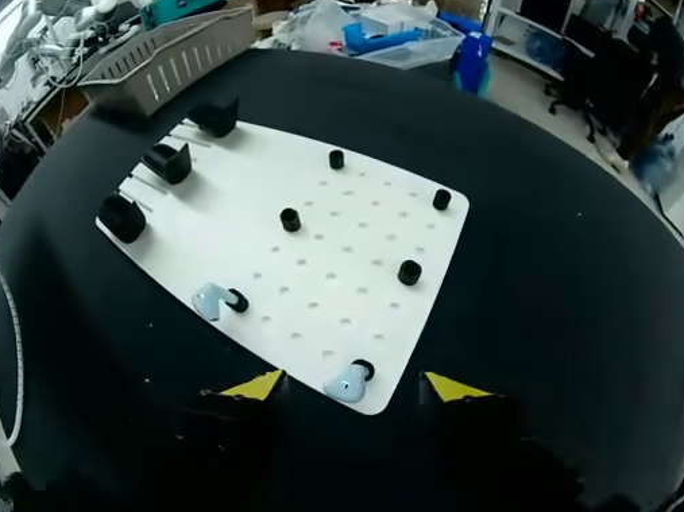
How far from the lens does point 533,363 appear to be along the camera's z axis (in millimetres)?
141

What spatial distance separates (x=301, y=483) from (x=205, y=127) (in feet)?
0.924

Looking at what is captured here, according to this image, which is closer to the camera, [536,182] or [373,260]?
[373,260]

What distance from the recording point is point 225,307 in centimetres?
16.0

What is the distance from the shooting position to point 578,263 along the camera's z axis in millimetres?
171

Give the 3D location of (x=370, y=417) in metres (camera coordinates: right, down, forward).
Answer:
(0.015, 0.087, 0.136)

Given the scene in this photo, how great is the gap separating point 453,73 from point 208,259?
1218mm

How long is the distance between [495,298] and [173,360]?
8.41 inches

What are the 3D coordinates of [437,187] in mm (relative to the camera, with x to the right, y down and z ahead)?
(68, -50, 193)

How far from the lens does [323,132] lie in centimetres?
23.9

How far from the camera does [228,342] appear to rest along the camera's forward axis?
0.519 ft

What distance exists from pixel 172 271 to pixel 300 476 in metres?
0.155

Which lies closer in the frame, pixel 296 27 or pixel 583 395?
pixel 583 395

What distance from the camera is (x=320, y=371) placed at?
14.2 centimetres

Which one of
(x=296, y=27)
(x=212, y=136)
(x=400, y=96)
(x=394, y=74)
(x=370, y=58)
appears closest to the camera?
(x=212, y=136)

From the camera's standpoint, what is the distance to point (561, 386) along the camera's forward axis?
0.432 feet

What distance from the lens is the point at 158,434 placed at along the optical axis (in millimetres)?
129

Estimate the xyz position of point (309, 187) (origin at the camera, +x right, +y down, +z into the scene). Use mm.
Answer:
(-23, -48, 197)

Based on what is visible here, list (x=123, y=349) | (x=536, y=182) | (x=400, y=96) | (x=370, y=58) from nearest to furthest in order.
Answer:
(x=123, y=349) < (x=536, y=182) < (x=400, y=96) < (x=370, y=58)

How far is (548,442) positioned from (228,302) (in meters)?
0.217

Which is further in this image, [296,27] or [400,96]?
[296,27]

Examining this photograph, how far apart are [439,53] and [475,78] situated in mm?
573

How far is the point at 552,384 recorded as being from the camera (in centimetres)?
13.3
